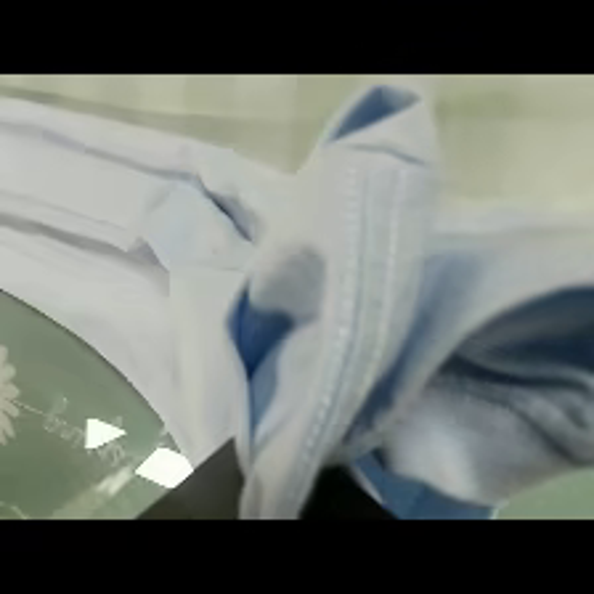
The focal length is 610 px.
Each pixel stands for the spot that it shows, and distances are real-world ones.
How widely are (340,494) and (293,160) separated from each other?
0.243 metres

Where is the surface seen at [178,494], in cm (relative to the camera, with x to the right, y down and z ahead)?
(-1.8, 3.8, 14.1)

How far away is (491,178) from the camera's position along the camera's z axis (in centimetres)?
28.9

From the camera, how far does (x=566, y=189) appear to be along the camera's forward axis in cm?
27.3

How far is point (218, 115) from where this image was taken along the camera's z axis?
367 millimetres

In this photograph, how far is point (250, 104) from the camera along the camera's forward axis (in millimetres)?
354

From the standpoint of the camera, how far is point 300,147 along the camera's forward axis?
0.340 meters

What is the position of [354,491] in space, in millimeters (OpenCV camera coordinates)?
(23, 39, 145)

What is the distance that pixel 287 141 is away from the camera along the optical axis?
13.56 inches

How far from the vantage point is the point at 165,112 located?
1.276ft

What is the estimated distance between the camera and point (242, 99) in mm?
356

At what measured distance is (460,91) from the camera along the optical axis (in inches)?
11.43

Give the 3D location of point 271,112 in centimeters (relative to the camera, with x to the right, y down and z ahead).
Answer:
(0.8, -12.4, 34.7)
